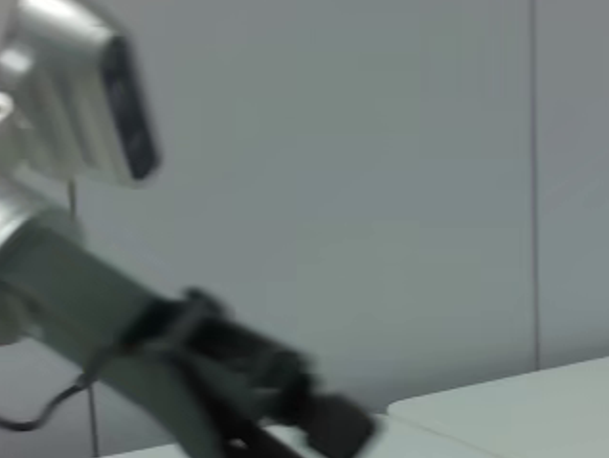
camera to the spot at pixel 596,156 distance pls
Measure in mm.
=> 1035 millimeters
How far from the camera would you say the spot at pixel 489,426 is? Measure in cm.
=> 84.5 centimeters
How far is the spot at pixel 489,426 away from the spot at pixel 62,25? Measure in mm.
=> 480 millimeters
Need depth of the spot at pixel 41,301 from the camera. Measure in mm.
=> 471 millimeters
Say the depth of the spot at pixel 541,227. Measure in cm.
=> 102.1 centimeters
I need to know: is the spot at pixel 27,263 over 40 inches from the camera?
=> no
